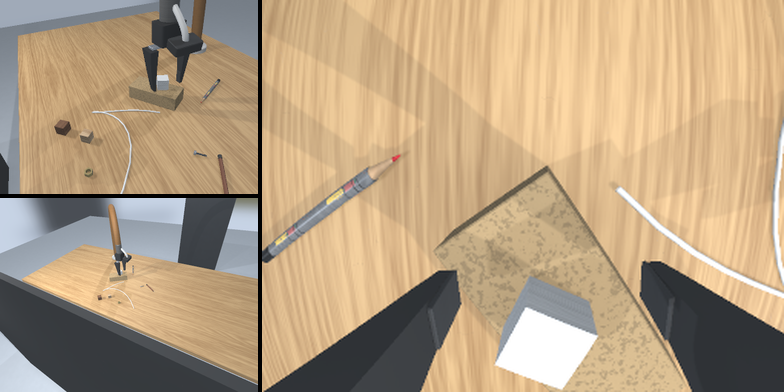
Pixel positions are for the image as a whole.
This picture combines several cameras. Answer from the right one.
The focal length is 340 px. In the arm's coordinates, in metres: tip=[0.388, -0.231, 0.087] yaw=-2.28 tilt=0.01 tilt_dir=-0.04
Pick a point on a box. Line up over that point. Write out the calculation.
Box: pixel (578, 269)
Where the gripper would land: (549, 268)
Offset right in the image ≈ 0.013 m
Offset up in the image ≈ -0.001 m
Image right, in the arm's axes = (cos(yaw), sin(yaw)) = (cos(-2.28), sin(-2.28)) = (-0.651, -0.759)
Image up, in the arm's axes = (-sin(yaw), cos(yaw)) = (0.759, -0.651)
Move = offset right × image right + offset up × image up = 0.013 × (-0.651, -0.759) + (-0.001) × (0.759, -0.651) = (-0.009, -0.009) m
Goal = tip + move = (0.388, -0.231) + (-0.009, -0.009) = (0.379, -0.240) m
Length of the move = √((-0.009)² + (-0.009)²) = 0.013 m
Lined up already (within 0.02 m)? 0.013 < 0.02, so yes
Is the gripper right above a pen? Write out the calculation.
Pen: pixel (325, 208)
Where the gripper would land: (549, 268)
Offset right in the image ≈ -0.133 m
Offset up in the image ≈ 0.028 m
Image right, in the arm's axes = (cos(yaw), sin(yaw)) = (cos(-2.28), sin(-2.28)) = (-0.651, -0.759)
Image up, in the arm's axes = (-sin(yaw), cos(yaw)) = (0.759, -0.651)
Move = offset right × image right + offset up × image up = -0.133 × (-0.651, -0.759) + 0.028 × (0.759, -0.651) = (0.108, 0.083) m
Goal = tip + move = (0.388, -0.231) + (0.108, 0.083) = (0.496, -0.148) m
Length of the move = √(0.108² + 0.083²) = 0.136 m
Lined up (within 0.02 m)? 0.136 ≥ 0.02, so no
